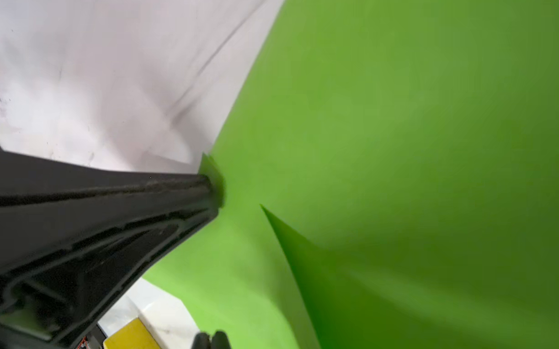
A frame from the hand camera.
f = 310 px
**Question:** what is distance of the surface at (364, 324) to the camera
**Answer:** 8.7 cm

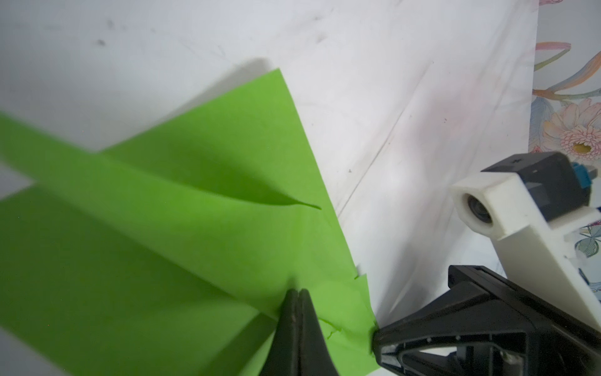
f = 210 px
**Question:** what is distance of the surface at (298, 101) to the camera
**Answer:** 8.8 cm

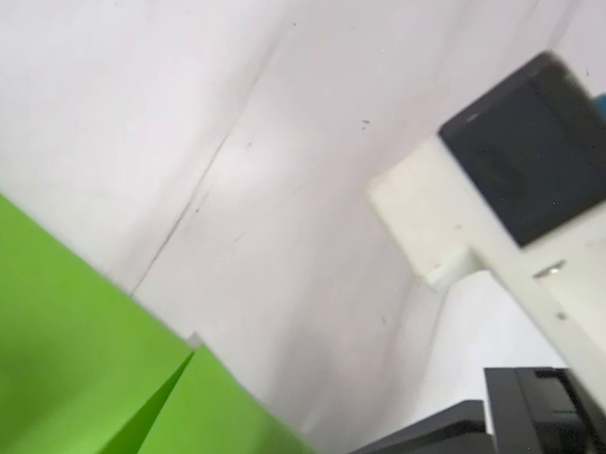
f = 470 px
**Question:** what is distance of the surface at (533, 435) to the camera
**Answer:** 13.1 cm

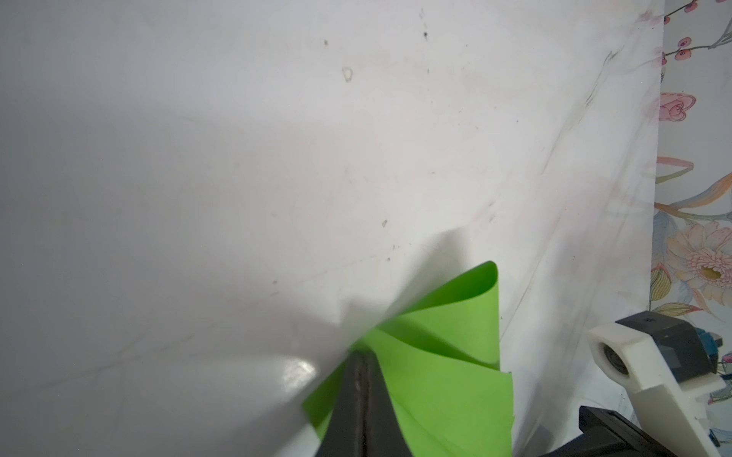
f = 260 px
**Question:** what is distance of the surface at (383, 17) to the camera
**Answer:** 9.4 cm

